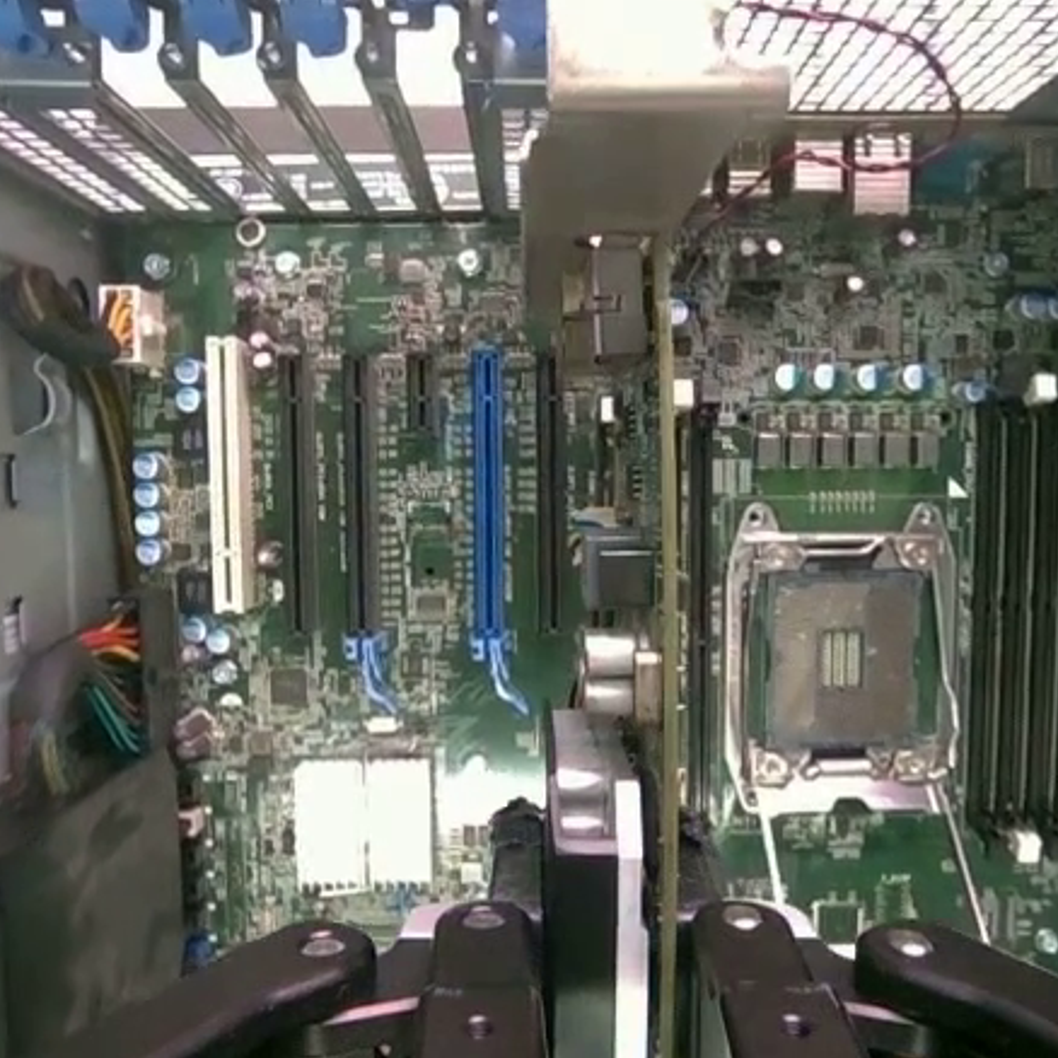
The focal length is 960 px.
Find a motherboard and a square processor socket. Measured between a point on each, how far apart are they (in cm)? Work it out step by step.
Motherboard: pixel (387, 493), depth ≈ 30.8 cm
Square processor socket: pixel (832, 658), depth ≈ 31.3 cm
Gap across the image ≈ 15.5 cm
Depth gap = 31.3 − 30.8 = 0.5 cm
Straight-line distance = √(gap across the image² + depth gap²) = √(15.5² + 0.5²) = 15.5 cm
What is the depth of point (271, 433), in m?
0.31
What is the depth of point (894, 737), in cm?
31.4
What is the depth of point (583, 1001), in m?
0.11
